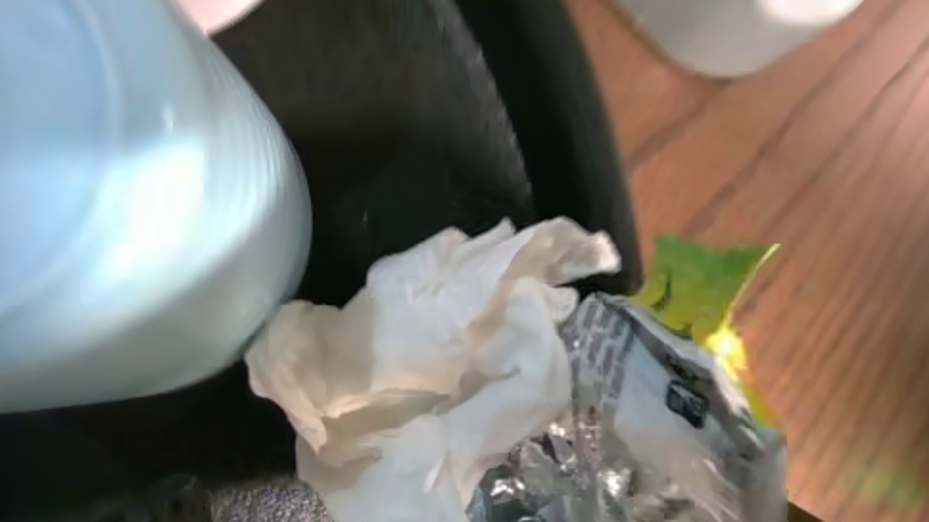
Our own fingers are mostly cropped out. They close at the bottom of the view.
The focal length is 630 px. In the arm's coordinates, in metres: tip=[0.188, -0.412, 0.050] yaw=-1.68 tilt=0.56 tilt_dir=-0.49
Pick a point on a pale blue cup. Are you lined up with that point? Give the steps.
Pale blue cup: pixel (27, 187)
Going straight down, the gripper lands at: (424, 474)
Gap right in the image ≈ -0.048 m
Gap up in the image ≈ 0.040 m
Image right, in the arm's axes = (cos(yaw), sin(yaw)) = (cos(-1.68), sin(-1.68)) = (-0.109, -0.994)
Image up, in the arm's axes = (-sin(yaw), cos(yaw)) = (0.994, -0.109)
Move = gap right × image right + gap up × image up = -0.048 × (-0.109, -0.994) + 0.040 × (0.994, -0.109) = (0.045, 0.043) m
New position = tip + move = (0.188, -0.412) + (0.045, 0.043) = (0.233, -0.369) m
Length of the move = √(0.045² + 0.043²) = 0.062 m
Lined up (within 0.02 m)? 0.062 ≥ 0.02, so no
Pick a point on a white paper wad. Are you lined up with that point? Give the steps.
White paper wad: pixel (409, 398)
Going straight down, the gripper lands at: (424, 474)
Gap right in the image ≈ -0.002 m
Gap up in the image ≈ 0.014 m
Image right, in the arm's axes = (cos(yaw), sin(yaw)) = (cos(-1.68), sin(-1.68)) = (-0.109, -0.994)
Image up, in the arm's axes = (-sin(yaw), cos(yaw)) = (0.994, -0.109)
Move = gap right × image right + gap up × image up = -0.002 × (-0.109, -0.994) + 0.014 × (0.994, -0.109) = (0.014, 0.000) m
New position = tip + move = (0.188, -0.412) + (0.014, 0.000) = (0.202, -0.412) m
Length of the move = √(0.014² + 0.000²) = 0.014 m
Lined up (within 0.02 m)? 0.014 < 0.02, so yes
